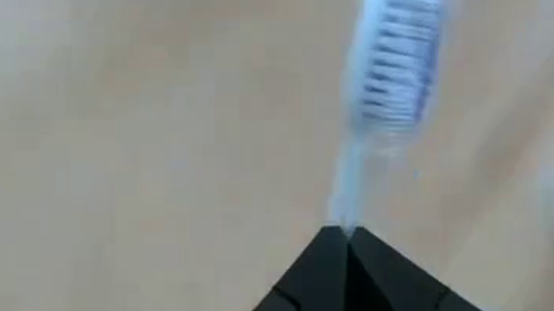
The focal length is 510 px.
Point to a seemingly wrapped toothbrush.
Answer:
(396, 48)

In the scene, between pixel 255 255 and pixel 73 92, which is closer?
pixel 255 255

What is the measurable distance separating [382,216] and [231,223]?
0.206ft

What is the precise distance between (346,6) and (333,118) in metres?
0.067

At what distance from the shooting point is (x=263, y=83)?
232 mm

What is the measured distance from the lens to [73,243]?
19.3 cm

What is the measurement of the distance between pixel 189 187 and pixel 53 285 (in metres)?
0.061

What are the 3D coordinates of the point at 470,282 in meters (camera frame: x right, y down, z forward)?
(0.079, 0.052, 0.202)

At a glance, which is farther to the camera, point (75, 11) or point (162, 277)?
point (75, 11)

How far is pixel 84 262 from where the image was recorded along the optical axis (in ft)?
0.625

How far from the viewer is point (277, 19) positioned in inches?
9.78

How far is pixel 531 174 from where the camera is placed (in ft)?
0.743

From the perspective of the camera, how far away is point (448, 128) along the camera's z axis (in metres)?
0.232

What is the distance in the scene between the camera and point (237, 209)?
0.674 ft

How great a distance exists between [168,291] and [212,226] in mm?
30

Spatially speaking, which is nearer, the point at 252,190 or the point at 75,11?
the point at 252,190

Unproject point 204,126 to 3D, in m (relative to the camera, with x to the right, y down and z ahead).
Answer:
(-0.031, -0.012, 0.220)

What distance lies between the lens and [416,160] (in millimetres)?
223
